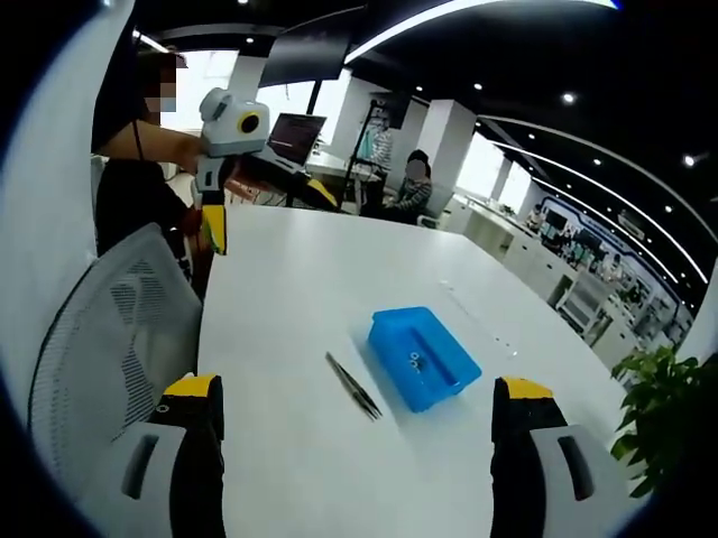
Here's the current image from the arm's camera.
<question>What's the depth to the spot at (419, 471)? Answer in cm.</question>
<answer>It's roughly 20.6 cm from the lens.</answer>
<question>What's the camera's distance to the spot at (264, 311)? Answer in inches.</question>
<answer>Around 14.7 in.</answer>
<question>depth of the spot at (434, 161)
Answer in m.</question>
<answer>I'd estimate 3.846 m.</answer>
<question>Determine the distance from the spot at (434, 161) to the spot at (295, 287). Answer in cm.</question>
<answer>The distance is about 424.4 cm.</answer>
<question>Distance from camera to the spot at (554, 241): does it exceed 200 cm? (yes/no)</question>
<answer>yes</answer>
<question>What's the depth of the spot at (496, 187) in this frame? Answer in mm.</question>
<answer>Looks like 5177 mm.</answer>
